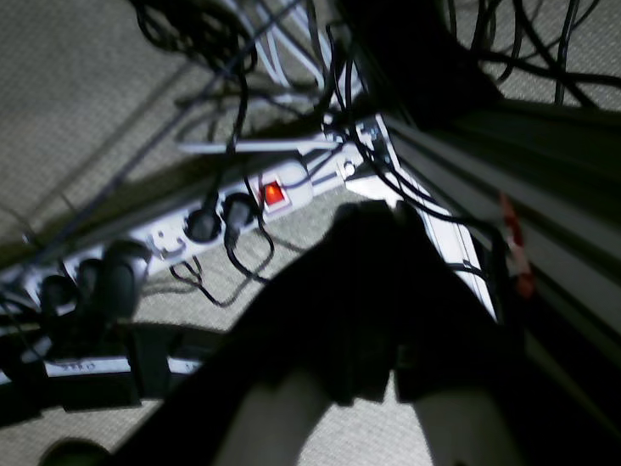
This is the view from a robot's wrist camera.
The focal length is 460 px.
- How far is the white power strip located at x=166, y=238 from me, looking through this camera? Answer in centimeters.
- Looks like 51.3 centimeters.
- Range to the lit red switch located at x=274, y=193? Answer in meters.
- I'd say 0.492 meters.
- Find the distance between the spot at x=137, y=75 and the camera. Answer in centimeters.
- The depth is 53.6 centimeters.
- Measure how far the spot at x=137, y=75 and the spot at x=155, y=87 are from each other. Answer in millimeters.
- roughly 21 millimeters
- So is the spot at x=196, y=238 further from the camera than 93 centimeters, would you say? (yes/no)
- No
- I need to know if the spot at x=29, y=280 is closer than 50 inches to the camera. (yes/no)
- Yes
